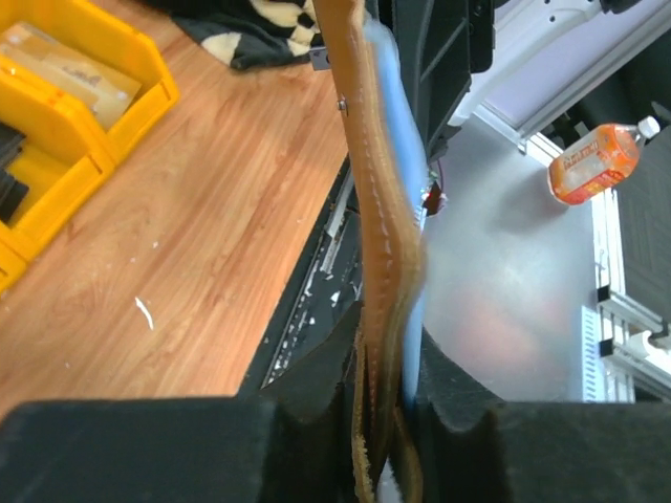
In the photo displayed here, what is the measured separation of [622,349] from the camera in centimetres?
70.3

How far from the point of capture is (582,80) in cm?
75.2

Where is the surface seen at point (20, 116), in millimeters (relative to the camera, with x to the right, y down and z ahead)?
(-276, -119, 430)

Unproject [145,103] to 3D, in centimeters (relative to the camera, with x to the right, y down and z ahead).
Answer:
(-19.3, -15.2, 48.8)

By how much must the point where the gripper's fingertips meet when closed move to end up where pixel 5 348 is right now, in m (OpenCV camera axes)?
(-0.279, 0.058, 0.242)

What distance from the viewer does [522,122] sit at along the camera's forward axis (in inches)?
33.96

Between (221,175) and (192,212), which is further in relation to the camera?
(221,175)

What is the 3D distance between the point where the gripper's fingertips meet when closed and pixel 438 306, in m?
0.473

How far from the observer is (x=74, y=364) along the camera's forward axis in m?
0.406

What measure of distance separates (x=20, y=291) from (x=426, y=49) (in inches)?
16.02

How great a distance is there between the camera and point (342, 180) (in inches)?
24.62

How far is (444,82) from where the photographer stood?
0.173 meters

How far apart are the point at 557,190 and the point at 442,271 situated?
1.205 ft

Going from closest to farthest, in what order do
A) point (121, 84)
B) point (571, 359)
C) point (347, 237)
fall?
point (121, 84) < point (347, 237) < point (571, 359)

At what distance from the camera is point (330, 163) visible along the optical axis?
624mm

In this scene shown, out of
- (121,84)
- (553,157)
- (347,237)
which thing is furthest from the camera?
(553,157)

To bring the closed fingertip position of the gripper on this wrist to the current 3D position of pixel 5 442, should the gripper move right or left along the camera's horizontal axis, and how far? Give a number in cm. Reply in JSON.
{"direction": "left", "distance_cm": 4.0}

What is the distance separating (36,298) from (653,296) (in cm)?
291.0

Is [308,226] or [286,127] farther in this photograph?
[286,127]

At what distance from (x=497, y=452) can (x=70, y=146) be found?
0.491 meters

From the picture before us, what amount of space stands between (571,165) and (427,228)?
362 millimetres

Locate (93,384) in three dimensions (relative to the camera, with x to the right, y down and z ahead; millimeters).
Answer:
(-203, 112, 404)

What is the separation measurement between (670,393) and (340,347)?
35.59 inches

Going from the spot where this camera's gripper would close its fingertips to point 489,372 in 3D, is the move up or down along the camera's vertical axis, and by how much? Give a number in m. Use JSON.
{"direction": "down", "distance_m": 0.144}

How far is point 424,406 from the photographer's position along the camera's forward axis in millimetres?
67

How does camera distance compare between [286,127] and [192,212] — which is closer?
[192,212]

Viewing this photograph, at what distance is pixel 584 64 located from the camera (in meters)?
0.737
